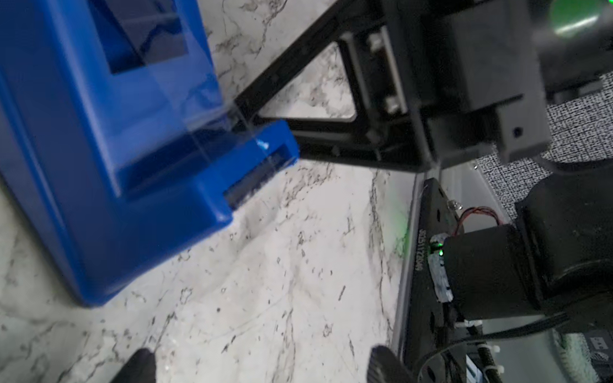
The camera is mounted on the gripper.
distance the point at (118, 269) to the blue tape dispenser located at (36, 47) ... 5.3 cm
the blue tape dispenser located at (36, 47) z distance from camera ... 7.1 cm
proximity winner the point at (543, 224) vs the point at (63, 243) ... The point at (63, 243)
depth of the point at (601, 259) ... 22.9 cm
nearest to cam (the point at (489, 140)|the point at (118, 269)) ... The point at (118, 269)
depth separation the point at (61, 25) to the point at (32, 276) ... 3.2 cm
